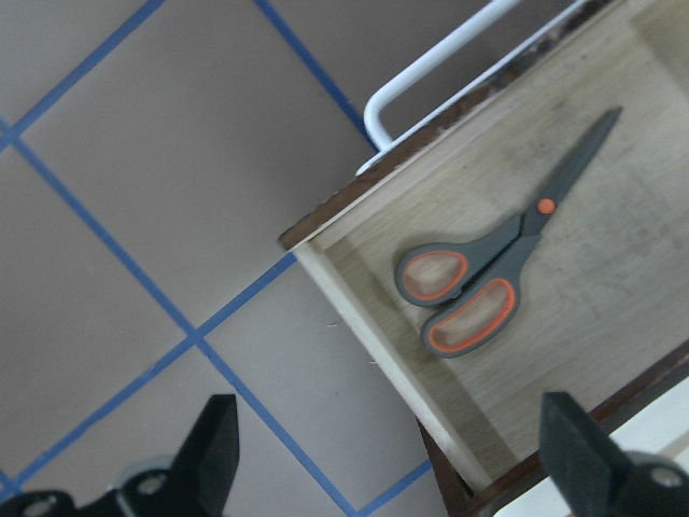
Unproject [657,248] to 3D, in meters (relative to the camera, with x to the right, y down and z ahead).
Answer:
(0.197, -0.006, 0.318)

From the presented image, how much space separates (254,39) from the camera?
0.432m

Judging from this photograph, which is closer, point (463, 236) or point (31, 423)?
point (463, 236)

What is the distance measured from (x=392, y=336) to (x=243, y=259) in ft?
0.607

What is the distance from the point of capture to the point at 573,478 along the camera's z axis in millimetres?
126

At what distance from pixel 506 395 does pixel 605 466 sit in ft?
0.731

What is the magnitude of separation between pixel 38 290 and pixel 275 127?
264 mm

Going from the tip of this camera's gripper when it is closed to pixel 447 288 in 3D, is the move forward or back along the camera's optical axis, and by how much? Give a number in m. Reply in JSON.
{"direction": "forward", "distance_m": 0.156}

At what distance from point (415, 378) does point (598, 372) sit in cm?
12.4

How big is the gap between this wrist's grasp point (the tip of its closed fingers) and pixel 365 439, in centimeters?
32.5

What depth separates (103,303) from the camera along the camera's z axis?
1.495ft

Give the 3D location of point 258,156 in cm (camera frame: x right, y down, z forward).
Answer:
(-8.0, -8.9, 44.1)

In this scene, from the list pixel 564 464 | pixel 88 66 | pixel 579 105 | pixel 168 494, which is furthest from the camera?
pixel 88 66

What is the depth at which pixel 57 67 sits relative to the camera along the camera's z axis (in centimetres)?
43.6

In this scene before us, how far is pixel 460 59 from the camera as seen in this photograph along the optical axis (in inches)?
17.10

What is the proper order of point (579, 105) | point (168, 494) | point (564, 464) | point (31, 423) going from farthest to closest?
point (31, 423)
point (579, 105)
point (564, 464)
point (168, 494)

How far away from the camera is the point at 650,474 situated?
10.2cm

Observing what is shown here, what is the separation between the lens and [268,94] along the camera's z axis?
436mm

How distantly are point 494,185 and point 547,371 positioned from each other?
12.6 centimetres

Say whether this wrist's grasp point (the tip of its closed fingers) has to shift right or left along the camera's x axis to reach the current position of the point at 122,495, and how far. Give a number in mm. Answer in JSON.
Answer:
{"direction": "left", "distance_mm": 57}

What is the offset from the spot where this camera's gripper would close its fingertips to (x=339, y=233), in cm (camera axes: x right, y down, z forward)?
(-1.8, -7.4, 15.1)

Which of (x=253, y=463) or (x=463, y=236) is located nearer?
(x=463, y=236)

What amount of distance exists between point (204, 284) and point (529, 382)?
28.6 cm

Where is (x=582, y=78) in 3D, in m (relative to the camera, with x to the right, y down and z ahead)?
(0.148, -0.113, 0.314)

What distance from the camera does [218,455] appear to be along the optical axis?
0.126 metres

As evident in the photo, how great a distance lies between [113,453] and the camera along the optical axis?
469 mm

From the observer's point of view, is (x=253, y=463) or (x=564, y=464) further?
(x=253, y=463)
